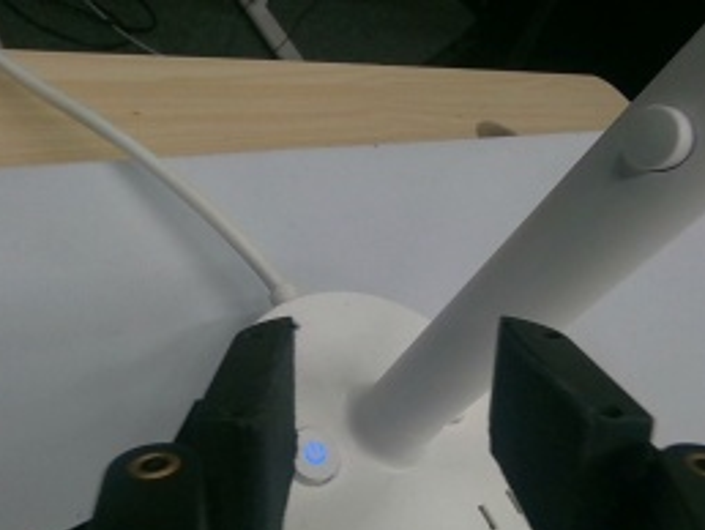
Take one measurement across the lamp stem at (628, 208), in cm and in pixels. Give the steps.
Physical size ≈ 2.1 cm
Endpoints: (585, 155), (661, 247)
Apparent size = sqrt((661 - 585)^2 + (247 - 155)^2) = 119 px
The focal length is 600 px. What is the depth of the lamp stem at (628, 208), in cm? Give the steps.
Distance = focal length * physical size / apparent size = 600 * 2.1 / 119 = 10.6 cm
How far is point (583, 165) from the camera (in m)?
0.104
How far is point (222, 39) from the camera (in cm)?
150.0
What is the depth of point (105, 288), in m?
0.198
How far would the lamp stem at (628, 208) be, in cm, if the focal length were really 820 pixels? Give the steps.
Distance = focal length * physical size / apparent size = 820 * 2.1 / 119 = 14.5 cm
